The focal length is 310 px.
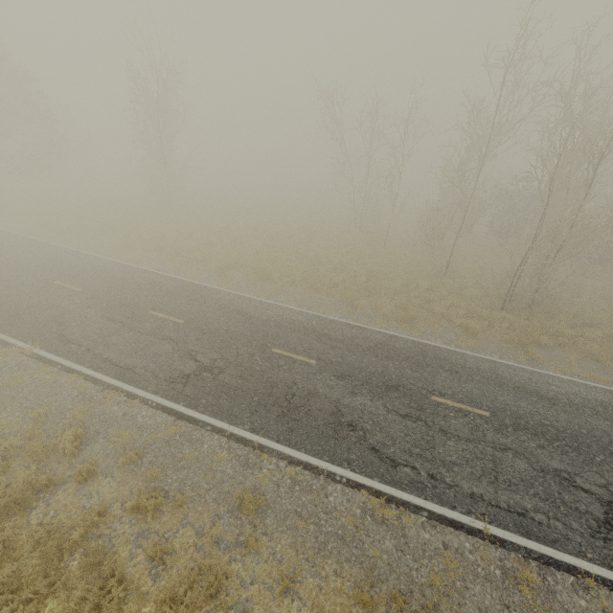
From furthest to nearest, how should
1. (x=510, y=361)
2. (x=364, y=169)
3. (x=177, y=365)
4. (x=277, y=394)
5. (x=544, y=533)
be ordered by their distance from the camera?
(x=364, y=169) → (x=510, y=361) → (x=177, y=365) → (x=277, y=394) → (x=544, y=533)

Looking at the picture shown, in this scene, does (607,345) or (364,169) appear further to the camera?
(364,169)

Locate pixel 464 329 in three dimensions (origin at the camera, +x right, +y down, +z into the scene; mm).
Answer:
(7611, 1087, 14805)

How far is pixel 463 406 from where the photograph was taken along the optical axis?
32.7 feet

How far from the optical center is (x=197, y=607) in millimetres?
5504

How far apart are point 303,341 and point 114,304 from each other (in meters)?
8.59

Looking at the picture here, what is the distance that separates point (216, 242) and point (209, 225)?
3.03 m

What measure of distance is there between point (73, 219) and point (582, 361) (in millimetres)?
32489

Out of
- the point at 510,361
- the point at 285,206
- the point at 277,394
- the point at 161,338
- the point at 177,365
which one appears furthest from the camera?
the point at 285,206

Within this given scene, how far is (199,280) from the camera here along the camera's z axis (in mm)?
17062

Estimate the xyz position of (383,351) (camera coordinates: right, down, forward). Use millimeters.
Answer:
(3103, 1793, 12336)

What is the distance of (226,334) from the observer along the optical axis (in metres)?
12.3

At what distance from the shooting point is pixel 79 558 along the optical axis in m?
5.98

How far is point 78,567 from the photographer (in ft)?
19.3

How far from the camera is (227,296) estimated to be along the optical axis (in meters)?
15.3

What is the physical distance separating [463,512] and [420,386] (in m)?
4.05

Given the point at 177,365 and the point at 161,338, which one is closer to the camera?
the point at 177,365

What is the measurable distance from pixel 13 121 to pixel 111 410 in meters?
33.4

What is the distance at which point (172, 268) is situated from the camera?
59.5ft

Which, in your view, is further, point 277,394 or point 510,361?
point 510,361

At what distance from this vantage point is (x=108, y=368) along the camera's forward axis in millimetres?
10234

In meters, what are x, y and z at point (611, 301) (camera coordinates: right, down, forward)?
(19.05, -0.33, 19.14)

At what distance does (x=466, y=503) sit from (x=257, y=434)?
5472mm
